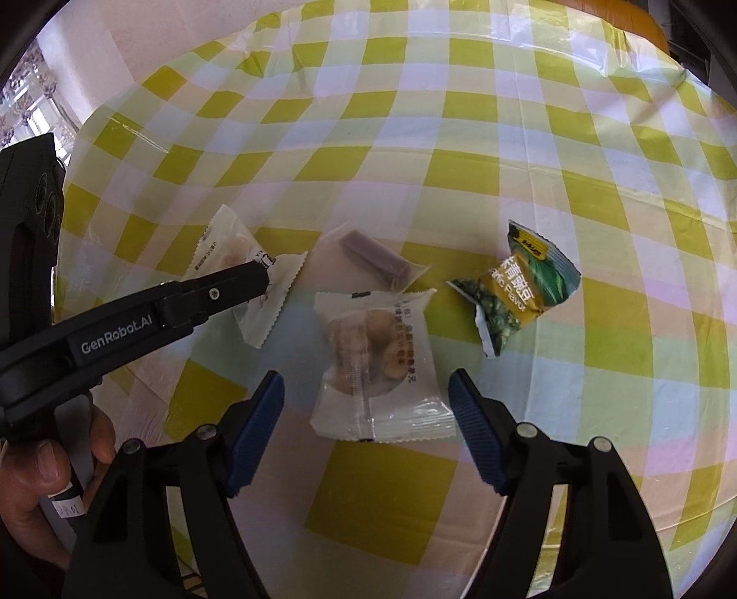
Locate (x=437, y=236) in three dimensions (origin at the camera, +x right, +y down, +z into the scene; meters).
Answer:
(0.043, -0.041, 0.168)

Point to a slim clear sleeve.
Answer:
[376, 258]

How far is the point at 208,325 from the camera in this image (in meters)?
0.170

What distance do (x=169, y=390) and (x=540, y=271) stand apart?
0.228 m

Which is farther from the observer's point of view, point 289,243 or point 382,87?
point 382,87

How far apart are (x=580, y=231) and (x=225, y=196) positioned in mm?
308

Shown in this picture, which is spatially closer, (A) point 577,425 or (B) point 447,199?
(A) point 577,425

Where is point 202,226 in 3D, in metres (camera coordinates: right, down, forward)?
(-0.157, -0.074, 0.230)

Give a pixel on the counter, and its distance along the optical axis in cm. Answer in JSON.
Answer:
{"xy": [461, 138], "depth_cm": 21.3}

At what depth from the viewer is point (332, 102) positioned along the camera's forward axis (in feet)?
0.928

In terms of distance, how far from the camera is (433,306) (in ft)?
0.476

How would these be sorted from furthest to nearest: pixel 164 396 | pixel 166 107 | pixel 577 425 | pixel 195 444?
pixel 166 107 → pixel 164 396 → pixel 577 425 → pixel 195 444

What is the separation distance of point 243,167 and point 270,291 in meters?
0.191

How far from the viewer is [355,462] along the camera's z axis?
0.378ft

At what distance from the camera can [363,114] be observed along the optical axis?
26.0cm

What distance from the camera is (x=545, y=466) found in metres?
0.055

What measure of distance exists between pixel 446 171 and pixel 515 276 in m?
0.124

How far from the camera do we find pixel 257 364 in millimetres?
149

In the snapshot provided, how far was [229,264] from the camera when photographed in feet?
0.485
